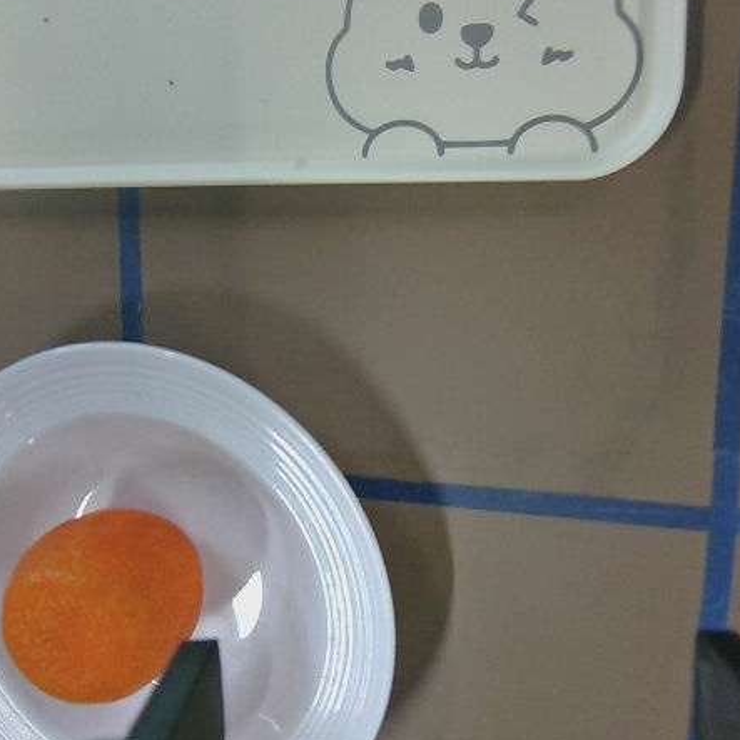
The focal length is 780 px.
In the robot's wrist image, does the tool tip move up or down to aim at the plate at (86, 428)? Tell me briefly. Nudge it up.
Which way must you shift to be aligned with the plate at (86, 428): left or right? Tell me briefly. Left, judging by the image.
